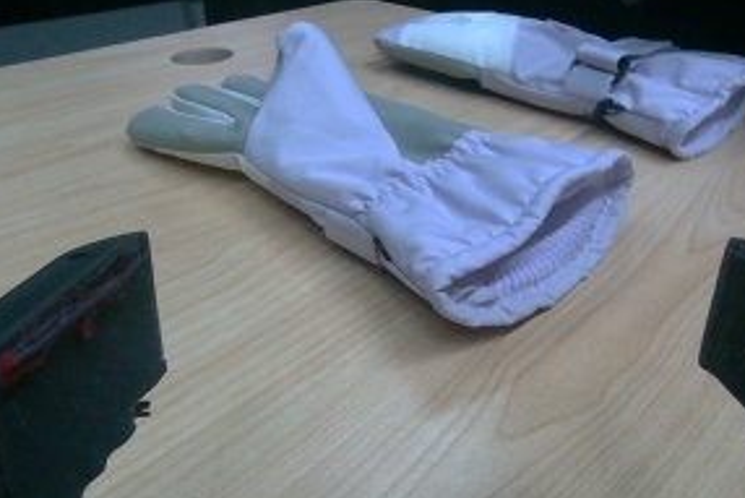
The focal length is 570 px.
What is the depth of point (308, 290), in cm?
20.9
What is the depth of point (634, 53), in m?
0.33
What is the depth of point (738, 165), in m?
0.29
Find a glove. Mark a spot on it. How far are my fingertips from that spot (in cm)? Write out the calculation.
Where the fingertips would meet: at (426, 275), depth ≈ 11.4 cm
Glove: at (668, 92), depth ≈ 30.8 cm
Forward = object depth - fingertip depth = 30.8 - 11.4 = 19.4 cm
Right of the fingertips ≈ 14.9 cm
Down from the fingertips ≈ -8.7 cm
Total distance = √(forward² + right² + down²) = √(19.4² + 14.9² + (-8.7)²) = 26.0 cm
